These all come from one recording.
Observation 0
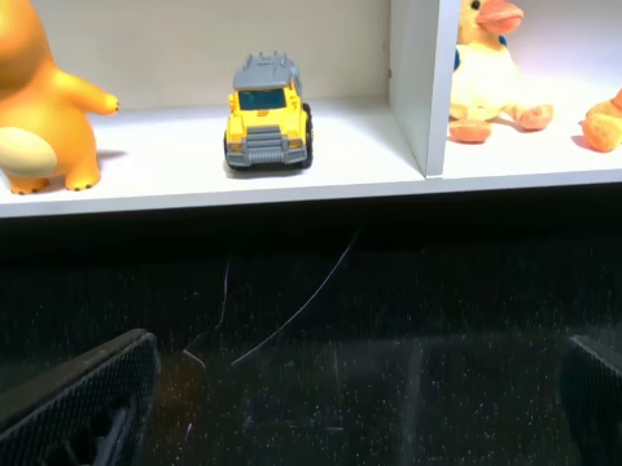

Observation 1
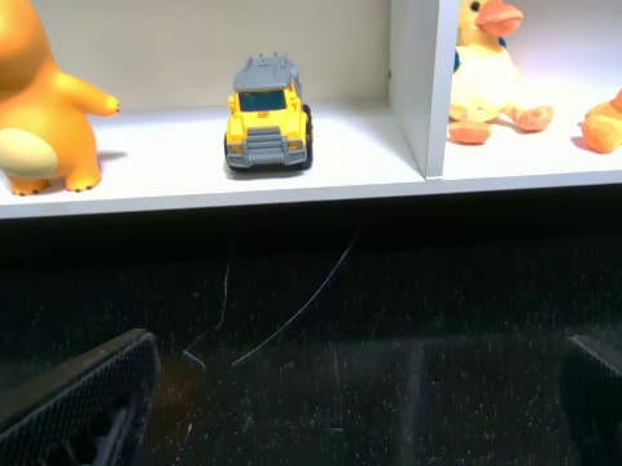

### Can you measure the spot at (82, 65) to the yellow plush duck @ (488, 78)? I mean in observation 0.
That's roughly 0.396 m.

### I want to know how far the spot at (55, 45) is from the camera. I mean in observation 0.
Its depth is about 0.426 m.

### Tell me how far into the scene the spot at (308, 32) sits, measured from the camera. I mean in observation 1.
Roughly 0.420 m from the viewpoint.

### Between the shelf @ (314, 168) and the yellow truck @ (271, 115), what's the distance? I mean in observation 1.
~0.053 m

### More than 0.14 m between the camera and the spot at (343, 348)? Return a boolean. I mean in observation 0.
true

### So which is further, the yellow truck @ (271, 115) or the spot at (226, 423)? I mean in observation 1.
The yellow truck @ (271, 115), by depth.

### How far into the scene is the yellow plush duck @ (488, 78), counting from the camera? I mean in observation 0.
Looks like 0.347 m.

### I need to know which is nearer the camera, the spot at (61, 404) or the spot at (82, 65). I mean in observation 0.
That would be the spot at (61, 404).

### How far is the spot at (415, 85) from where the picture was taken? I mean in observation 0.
The spot at (415, 85) sits about 0.307 m away.

